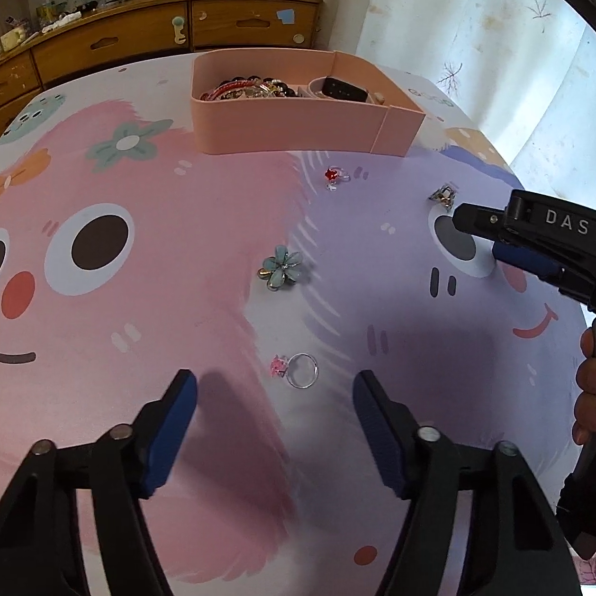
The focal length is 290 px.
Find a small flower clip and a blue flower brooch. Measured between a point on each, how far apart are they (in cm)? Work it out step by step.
Small flower clip: pixel (443, 196), depth: about 18.7 cm
Blue flower brooch: pixel (282, 266), depth: about 14.5 cm
Gap in the image plane: about 14.3 cm
Depth gap = 18.7 - 14.5 = 4.2 cm
Distance = sqrt(gap in the image plane^2 + depth gap^2) = sqrt(14.3^2 + 4.2^2) = 14.9 cm
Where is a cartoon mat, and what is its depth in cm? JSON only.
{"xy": [83, 382], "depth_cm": 12.3}
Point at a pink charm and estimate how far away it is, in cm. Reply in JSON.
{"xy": [296, 371], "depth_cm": 13.6}
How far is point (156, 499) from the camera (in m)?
0.105
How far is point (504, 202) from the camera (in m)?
0.215
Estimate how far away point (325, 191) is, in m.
0.185
